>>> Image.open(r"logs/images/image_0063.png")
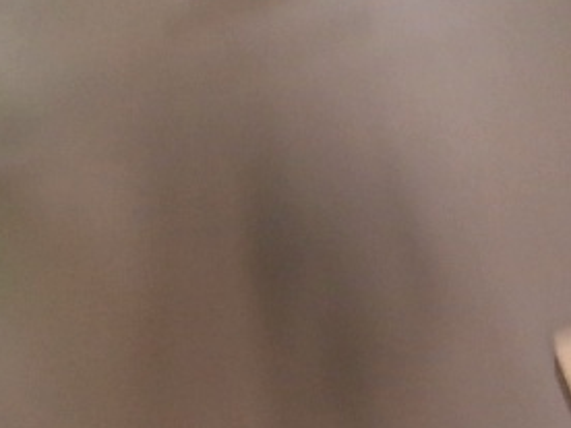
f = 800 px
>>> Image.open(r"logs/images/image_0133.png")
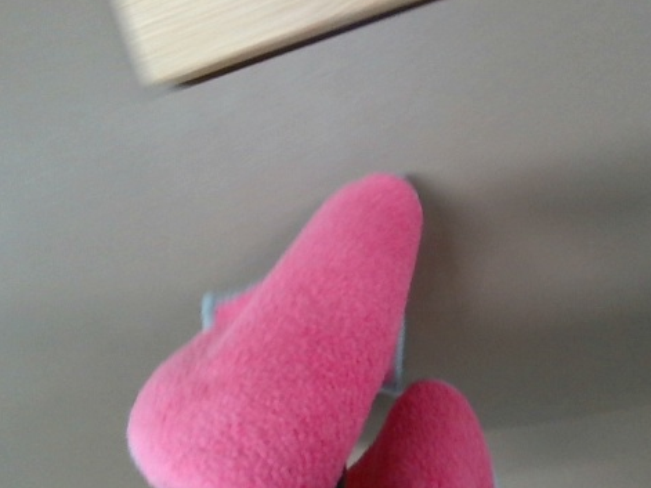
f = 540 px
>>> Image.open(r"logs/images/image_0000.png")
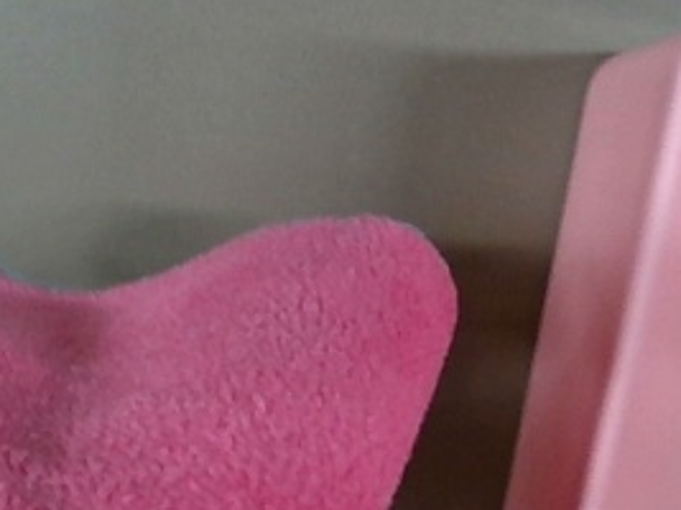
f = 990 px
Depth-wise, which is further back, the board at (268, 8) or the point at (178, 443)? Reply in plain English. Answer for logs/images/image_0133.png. It's the board at (268, 8).
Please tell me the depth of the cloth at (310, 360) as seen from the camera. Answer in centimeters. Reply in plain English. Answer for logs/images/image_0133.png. That's 13.2 centimetres.
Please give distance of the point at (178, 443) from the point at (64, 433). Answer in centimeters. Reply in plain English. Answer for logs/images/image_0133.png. About 25.6 centimetres apart.
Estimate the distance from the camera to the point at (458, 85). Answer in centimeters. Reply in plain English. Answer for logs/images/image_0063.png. Somewhere near 81.3 centimetres.
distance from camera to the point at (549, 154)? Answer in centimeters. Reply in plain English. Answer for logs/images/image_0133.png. The point at (549, 154) sits about 23.3 centimetres away.
